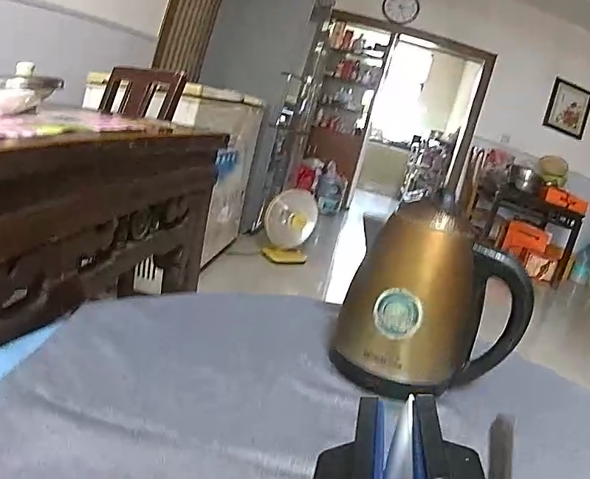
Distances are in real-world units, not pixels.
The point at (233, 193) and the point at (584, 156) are 3.7 meters apart.
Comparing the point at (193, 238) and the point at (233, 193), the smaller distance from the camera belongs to the point at (193, 238).
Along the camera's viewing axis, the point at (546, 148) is 4.1 meters out.
